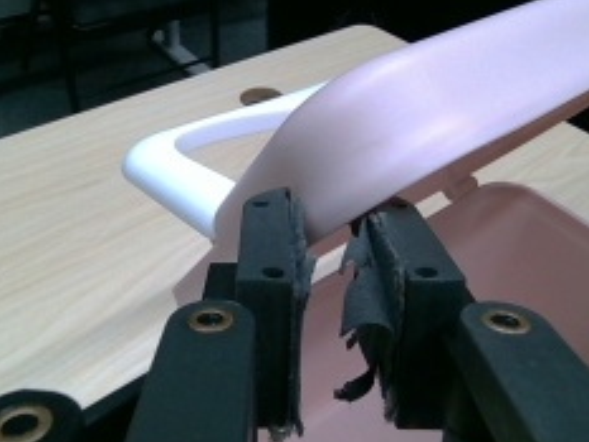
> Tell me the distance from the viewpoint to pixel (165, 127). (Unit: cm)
I'd say 55.7 cm.
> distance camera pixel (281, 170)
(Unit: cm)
It's roughly 11.1 cm from the lens.
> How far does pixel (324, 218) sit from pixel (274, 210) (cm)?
Just about 1.1 cm.
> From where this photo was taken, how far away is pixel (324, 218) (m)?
Pixel (324, 218) sits about 0.102 m away.
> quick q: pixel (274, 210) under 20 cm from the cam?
yes
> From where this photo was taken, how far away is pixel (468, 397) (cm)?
Looks like 6.9 cm.
